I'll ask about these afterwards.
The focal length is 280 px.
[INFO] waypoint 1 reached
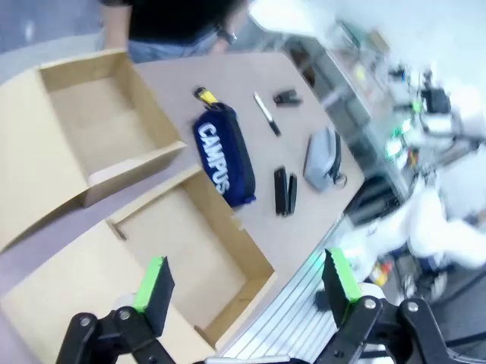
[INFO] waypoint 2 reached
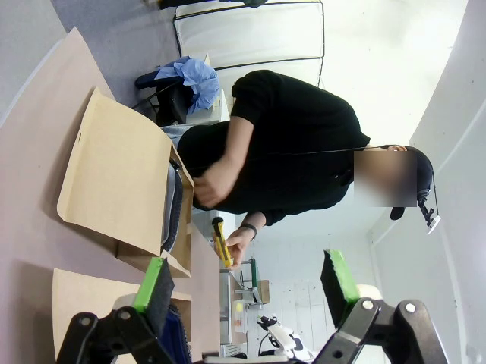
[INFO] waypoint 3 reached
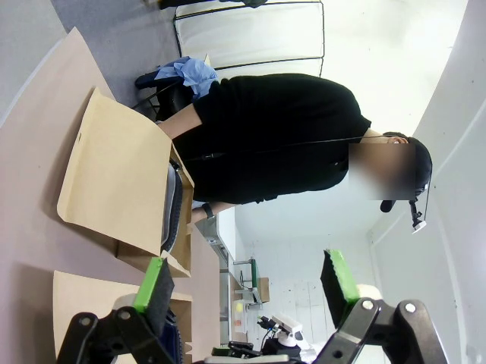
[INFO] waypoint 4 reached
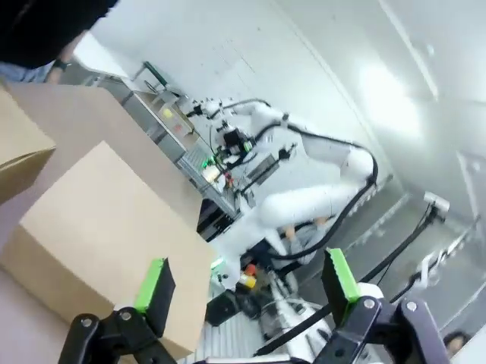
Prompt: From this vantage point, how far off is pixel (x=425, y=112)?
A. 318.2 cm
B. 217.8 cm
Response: B

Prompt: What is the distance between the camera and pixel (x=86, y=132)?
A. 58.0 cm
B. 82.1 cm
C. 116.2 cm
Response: A

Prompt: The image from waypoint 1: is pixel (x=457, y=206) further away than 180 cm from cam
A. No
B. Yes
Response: B

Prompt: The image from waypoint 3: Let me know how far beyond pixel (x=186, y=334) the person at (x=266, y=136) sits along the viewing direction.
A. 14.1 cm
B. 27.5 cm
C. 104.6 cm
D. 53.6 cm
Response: B

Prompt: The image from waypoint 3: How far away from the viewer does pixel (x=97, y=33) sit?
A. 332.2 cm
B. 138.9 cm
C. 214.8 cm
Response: B

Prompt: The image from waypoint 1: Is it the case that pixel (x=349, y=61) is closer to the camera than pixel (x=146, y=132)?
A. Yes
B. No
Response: B

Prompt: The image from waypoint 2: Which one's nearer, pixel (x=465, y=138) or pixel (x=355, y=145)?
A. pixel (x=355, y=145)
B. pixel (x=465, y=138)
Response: A

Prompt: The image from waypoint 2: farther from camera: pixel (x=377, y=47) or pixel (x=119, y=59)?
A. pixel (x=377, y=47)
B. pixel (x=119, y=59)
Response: A

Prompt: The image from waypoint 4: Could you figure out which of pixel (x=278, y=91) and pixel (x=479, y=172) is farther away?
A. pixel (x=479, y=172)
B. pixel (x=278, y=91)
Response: B

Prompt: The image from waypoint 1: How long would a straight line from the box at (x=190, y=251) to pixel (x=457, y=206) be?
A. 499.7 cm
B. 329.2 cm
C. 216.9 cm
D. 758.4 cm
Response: B

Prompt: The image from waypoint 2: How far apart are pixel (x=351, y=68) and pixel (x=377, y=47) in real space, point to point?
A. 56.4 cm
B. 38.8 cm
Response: B

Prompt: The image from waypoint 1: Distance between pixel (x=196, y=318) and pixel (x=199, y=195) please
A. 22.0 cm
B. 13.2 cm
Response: A

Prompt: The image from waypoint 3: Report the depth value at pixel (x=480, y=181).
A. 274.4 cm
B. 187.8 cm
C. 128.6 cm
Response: B

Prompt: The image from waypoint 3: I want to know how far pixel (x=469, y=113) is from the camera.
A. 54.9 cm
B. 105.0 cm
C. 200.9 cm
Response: C

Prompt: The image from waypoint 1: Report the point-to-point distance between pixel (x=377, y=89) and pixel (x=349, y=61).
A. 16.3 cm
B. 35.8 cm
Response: B

